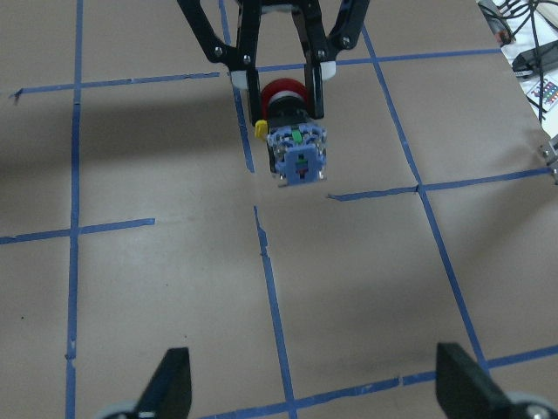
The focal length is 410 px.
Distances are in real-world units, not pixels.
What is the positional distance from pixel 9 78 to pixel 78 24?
14.5 cm

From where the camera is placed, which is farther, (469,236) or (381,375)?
(469,236)

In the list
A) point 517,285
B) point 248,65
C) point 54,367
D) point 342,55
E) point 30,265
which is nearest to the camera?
point 248,65

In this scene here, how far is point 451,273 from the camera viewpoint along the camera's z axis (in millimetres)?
537

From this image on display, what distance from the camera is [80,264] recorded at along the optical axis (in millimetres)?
506

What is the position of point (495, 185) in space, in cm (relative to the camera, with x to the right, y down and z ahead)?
(31.7, -3.6, 59.9)

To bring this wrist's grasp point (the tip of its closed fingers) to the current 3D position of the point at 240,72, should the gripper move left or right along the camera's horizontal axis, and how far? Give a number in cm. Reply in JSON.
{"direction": "left", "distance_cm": 4.4}

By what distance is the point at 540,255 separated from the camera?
1.830 ft

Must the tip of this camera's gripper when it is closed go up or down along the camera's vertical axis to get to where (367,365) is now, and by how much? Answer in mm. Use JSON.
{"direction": "down", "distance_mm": 127}

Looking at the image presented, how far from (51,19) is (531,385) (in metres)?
0.883

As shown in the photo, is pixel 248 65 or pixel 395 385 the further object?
pixel 395 385

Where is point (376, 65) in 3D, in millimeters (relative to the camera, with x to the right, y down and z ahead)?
(160, -242, 680)

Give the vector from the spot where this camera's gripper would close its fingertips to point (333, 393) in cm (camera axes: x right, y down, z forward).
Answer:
(4.9, 15.3, 30.6)

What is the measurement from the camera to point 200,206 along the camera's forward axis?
0.550 meters

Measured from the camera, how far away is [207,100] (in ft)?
2.047

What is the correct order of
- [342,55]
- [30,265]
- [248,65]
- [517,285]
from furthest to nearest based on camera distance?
1. [342,55]
2. [517,285]
3. [30,265]
4. [248,65]

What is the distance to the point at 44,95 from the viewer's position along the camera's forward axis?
0.607 m

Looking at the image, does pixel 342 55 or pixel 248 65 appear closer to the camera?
pixel 248 65

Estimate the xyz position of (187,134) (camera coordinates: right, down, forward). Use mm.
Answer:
(-138, -110, 596)

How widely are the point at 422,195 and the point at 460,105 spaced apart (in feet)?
0.616

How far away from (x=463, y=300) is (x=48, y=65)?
0.699 m

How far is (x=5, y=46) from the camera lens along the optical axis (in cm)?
64.1

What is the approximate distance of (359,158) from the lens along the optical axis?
601 millimetres

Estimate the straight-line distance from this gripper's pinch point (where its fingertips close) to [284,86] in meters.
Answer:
0.231

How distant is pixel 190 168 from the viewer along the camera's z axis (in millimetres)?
574

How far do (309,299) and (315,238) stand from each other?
8.2 centimetres

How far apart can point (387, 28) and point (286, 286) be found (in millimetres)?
500
